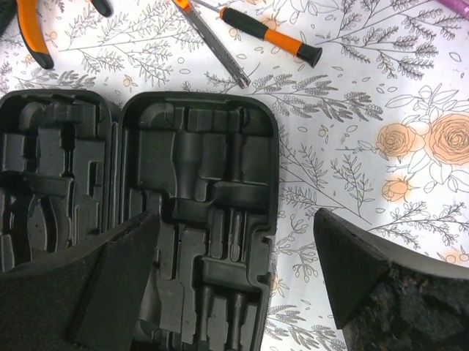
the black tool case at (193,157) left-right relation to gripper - left
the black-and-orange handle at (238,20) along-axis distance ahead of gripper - 17.7cm
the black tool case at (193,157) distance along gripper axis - 9.7cm
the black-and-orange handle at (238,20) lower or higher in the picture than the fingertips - higher
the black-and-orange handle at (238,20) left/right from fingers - 0.1cm right
